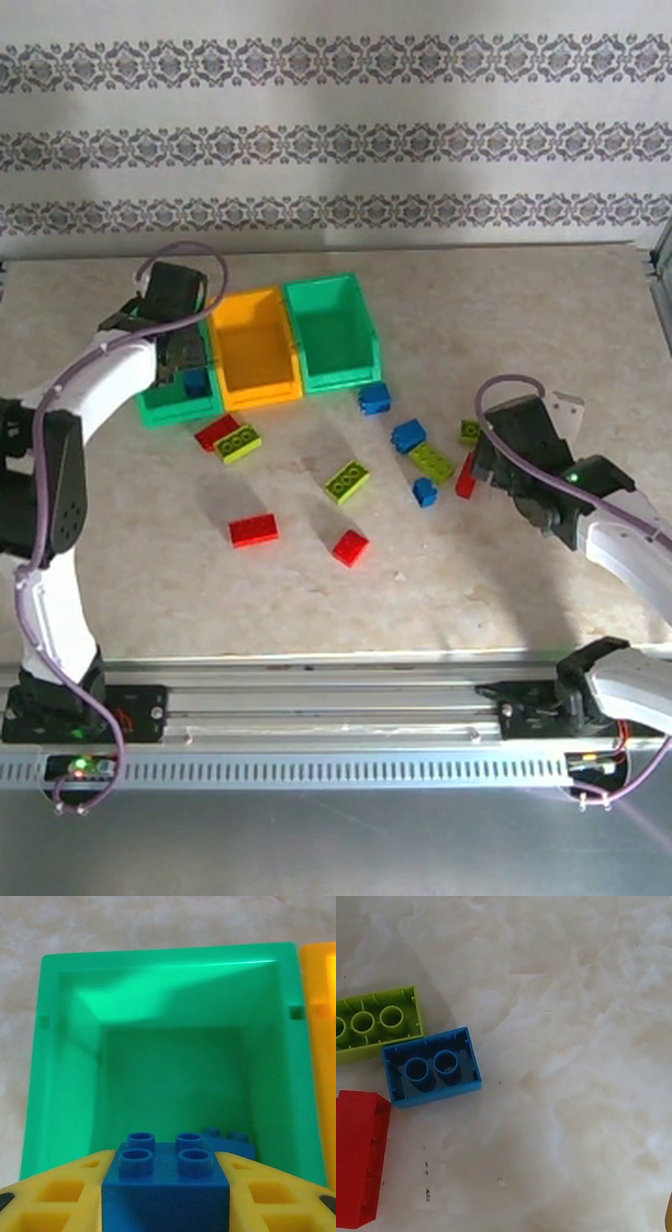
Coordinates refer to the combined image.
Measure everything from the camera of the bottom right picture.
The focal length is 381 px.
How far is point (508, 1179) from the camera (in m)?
0.207
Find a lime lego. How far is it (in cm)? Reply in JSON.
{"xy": [362, 1022], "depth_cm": 21.4}
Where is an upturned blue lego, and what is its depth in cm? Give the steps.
Pixel: (432, 1066)
Edge pixels: (423, 1038), (438, 1099)
Size in the image = √((438 - 423)² + (1099 - 1038)²) = 63 px
Physical size ≈ 3.4 cm
Depth = focal length × physical size / size in the image = 381 × 3.4 / 63 = 20.6 cm
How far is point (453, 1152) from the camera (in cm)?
21.1
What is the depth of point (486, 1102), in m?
0.218
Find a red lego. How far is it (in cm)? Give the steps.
Pixel: (353, 1158)
Edge pixels: (342, 1228), (361, 1091)
Size in the image = √((361 - 342)² + (1228 - 1091)²) = 138 px
Physical size ≈ 6.3 cm
Depth = focal length × physical size / size in the image = 381 × 6.3 / 138 = 17.4 cm
